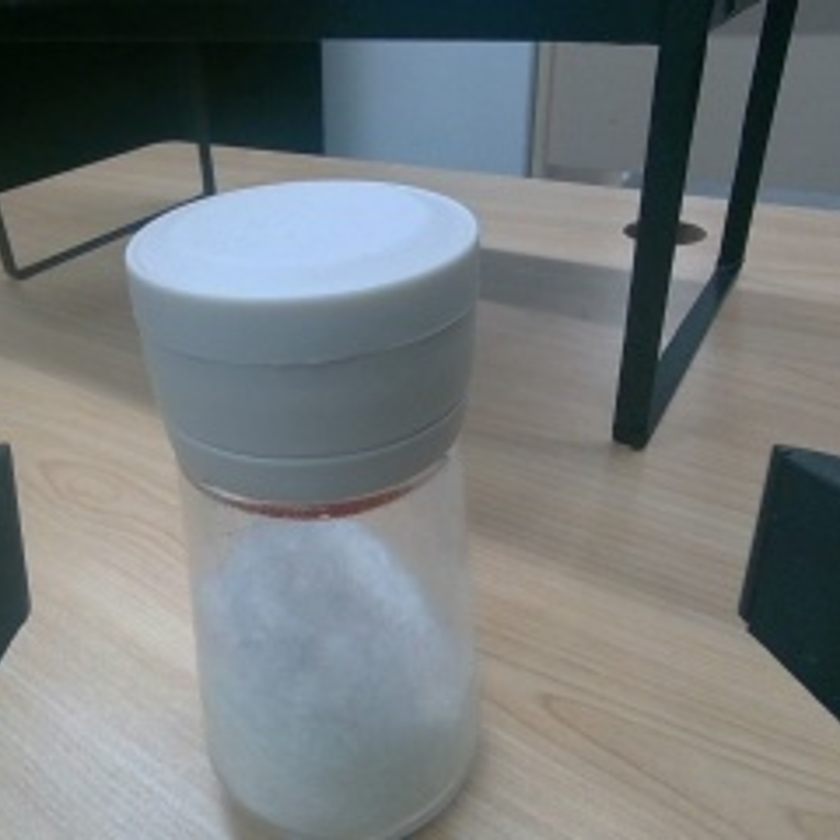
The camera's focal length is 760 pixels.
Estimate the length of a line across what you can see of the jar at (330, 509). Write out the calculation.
Physical size ~ 5.3 cm
Endpoints: (183, 509), (463, 509)
Size in the image = 463 - 183 = 280 px
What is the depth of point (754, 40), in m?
1.319
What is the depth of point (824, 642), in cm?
8.3
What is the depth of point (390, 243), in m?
0.116
